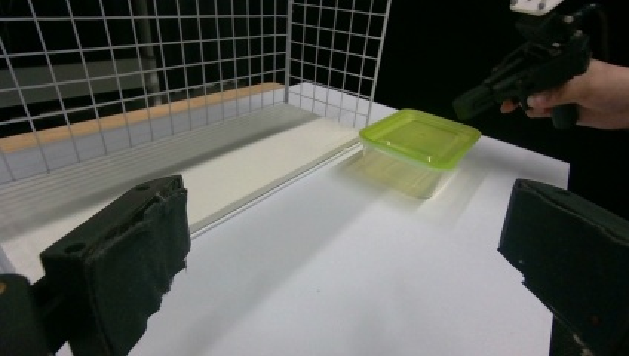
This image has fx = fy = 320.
Give me the depth of pixel column 297, row 208. Measure in cm. Round it.
=> approx. 32 centimeters
For this image, determine the depth of the table located at column 334, row 284. Measure in cm. Round it.
=> approx. 24 centimeters
Distance from camera to the container located at column 419, row 137: does it exceed 80 centimeters?
=> no
Quick one: depth of pixel column 37, row 211? Measure in cm. Round it.
=> approx. 25 centimeters
